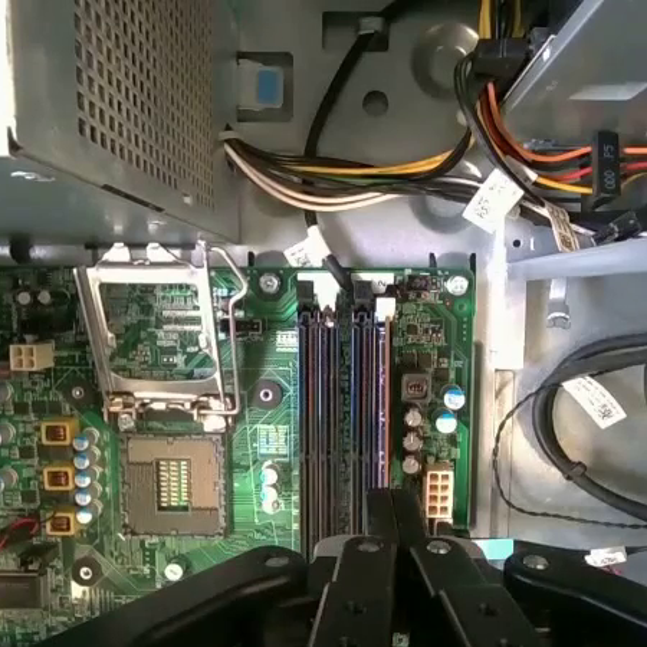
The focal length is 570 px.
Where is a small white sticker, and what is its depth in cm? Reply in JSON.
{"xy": [591, 396], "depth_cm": 22.2}
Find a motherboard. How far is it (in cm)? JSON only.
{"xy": [164, 413], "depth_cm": 22.2}
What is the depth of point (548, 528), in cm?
23.9
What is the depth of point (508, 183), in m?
0.185
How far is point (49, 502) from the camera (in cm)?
22.6
